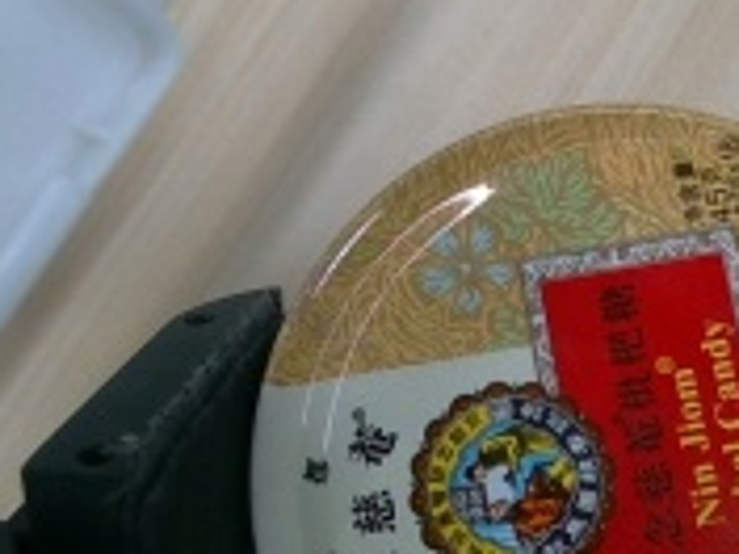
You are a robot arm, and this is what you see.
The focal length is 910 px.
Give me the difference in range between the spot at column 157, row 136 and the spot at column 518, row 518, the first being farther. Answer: 0.107 m
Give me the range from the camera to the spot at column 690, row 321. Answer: 0.076 m
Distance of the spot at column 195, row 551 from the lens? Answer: 0.077 m
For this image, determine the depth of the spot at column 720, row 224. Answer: 0.077 m
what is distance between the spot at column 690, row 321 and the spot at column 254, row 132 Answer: 0.121 m
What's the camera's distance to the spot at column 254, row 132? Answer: 0.182 m
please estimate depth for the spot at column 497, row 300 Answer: 0.079 m
